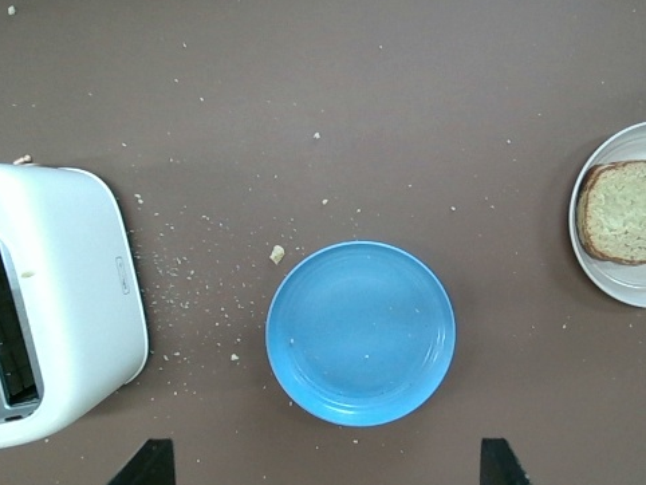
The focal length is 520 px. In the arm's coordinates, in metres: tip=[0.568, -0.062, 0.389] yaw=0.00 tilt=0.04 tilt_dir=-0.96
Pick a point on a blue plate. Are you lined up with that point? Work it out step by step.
Blue plate: at (359, 327)
Spot straight below the gripper: (344, 268)
Error right in the picture ≈ 0.015 m
Error up in the picture ≈ -0.065 m
Picture right, in the arm's axes = (cos(yaw), sin(yaw)) = (cos(0.00), sin(0.00)) = (1.000, 0.000)
Picture up, in the arm's axes = (-sin(yaw), cos(yaw)) = (0.000, 1.000)
Move = error right × picture right + error up × picture up = 0.015 × (1.000, 0.000) + (-0.065) × (0.000, 1.000) = (0.015, -0.065) m
New position = tip + move = (0.568, -0.062) + (0.015, -0.065) = (0.583, -0.127) m
Length of the move = √(0.015² + (-0.065)²) = 0.067 m
Lined up (within 0.02 m)? 0.067 ≥ 0.02, so no
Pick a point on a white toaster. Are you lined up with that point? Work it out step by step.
White toaster: at (31, 241)
Spot straight below the gripper: (344, 268)
Error right in the picture ≈ -0.230 m
Error up in the picture ≈ 0.050 m
Picture right, in the arm's axes = (cos(yaw), sin(yaw)) = (cos(0.00), sin(0.00)) = (1.000, 0.000)
Picture up, in the arm's axes = (-sin(yaw), cos(yaw)) = (0.000, 1.000)
Move = error right × picture right + error up × picture up = -0.230 × (1.000, 0.000) + 0.050 × (0.000, 1.000) = (-0.230, 0.050) m
New position = tip + move = (0.568, -0.062) + (-0.230, 0.050) = (0.338, -0.012) m
Length of the move = √((-0.230)² + 0.050²) = 0.235 m
Lined up (within 0.02 m)? 0.235 ≥ 0.02, so no
